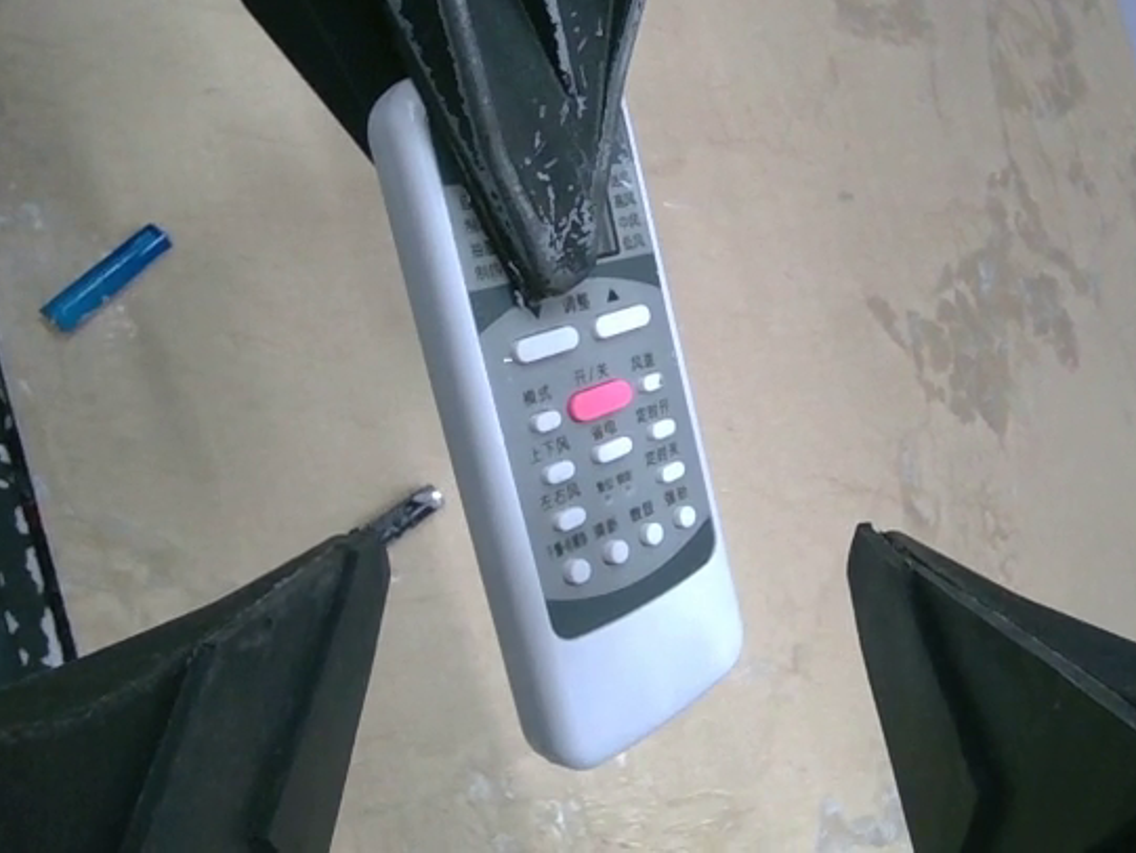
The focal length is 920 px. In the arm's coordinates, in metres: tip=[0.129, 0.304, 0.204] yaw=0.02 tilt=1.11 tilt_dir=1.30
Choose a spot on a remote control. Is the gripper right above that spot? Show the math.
Remote control: pixel (595, 477)
Going straight down, the gripper lands at: (559, 527)
Gap right in the picture: about 0.008 m
Gap up in the picture: about 0.010 m
Picture right, in the arm's axes = (cos(yaw), sin(yaw)) = (cos(0.02), sin(0.02)) = (1.000, 0.020)
Picture up, in the arm's axes = (-sin(yaw), cos(yaw)) = (-0.020, 1.000)
Move = gap right * picture right + gap up * picture up = 0.008 * (1.000, 0.020) + 0.010 * (-0.020, 1.000) = (0.008, 0.010) m
Goal = tip + move = (0.129, 0.304) + (0.008, 0.010) = (0.137, 0.314) m
Distance to move = sqrt(0.008^2 + 0.010^2) = 0.013 m
Lined up (within 0.02 m)? 0.013 < 0.02, so yes
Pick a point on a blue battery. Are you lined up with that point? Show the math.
Blue battery: pixel (106, 276)
Going straight down, the gripper lands at: (559, 527)
Gap right in the picture: about -0.078 m
Gap up in the picture: about 0.081 m
Picture right, in the arm's axes = (cos(yaw), sin(yaw)) = (cos(0.02), sin(0.02)) = (1.000, 0.020)
Picture up, in the arm's axes = (-sin(yaw), cos(yaw)) = (-0.020, 1.000)
Move = gap right * picture right + gap up * picture up = -0.078 * (1.000, 0.020) + 0.081 * (-0.020, 1.000) = (-0.080, 0.079) m
Goal = tip + move = (0.129, 0.304) + (-0.080, 0.079) = (0.049, 0.383) m
Distance to move = sqrt((-0.080)^2 + 0.079^2) = 0.112 m
Lined up (within 0.02 m)? 0.112 >= 0.02, so no
